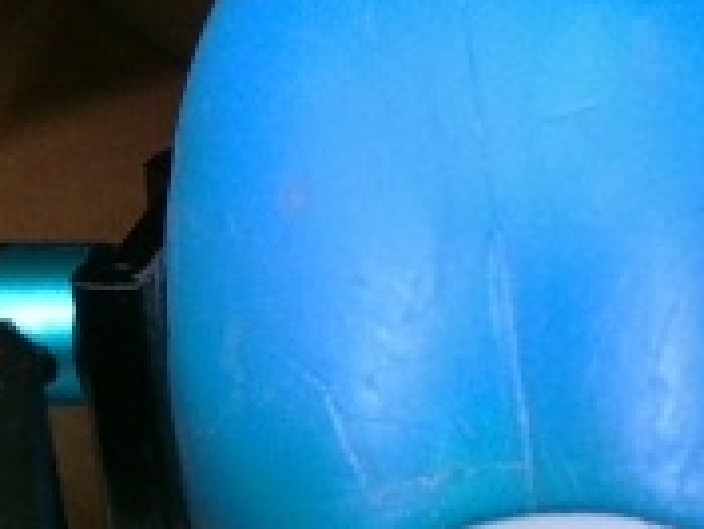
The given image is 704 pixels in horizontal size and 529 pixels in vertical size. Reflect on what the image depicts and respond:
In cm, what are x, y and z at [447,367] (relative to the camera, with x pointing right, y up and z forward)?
(0.7, -0.8, 6.5)

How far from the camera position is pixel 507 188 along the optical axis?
67 millimetres

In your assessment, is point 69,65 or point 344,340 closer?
point 344,340

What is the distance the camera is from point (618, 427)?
62 mm

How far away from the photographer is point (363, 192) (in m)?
0.069

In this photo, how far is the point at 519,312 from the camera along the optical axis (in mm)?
65

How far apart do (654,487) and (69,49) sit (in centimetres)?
16.4

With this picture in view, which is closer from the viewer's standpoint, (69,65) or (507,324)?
(507,324)

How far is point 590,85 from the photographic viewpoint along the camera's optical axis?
0.223ft

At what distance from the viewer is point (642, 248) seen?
65mm

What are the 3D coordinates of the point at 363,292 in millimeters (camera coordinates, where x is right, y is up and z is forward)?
(1, -2, 67)

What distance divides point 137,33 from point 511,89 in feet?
0.535

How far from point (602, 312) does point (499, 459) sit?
13 mm

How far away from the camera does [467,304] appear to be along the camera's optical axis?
0.215 ft

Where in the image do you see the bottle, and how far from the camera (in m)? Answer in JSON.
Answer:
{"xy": [515, 240], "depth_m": 0.066}

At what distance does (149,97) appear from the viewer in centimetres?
19.1

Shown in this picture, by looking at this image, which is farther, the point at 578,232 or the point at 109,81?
the point at 109,81
